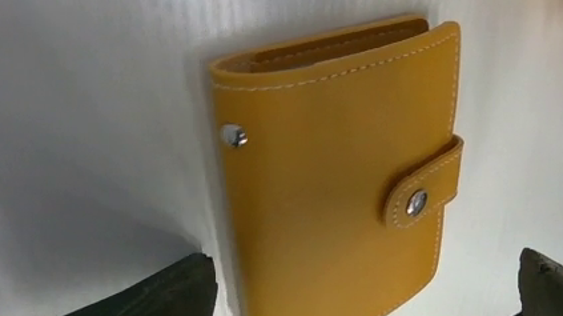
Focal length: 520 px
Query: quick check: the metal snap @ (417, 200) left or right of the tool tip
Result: right
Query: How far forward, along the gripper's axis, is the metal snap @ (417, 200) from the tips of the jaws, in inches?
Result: 1in
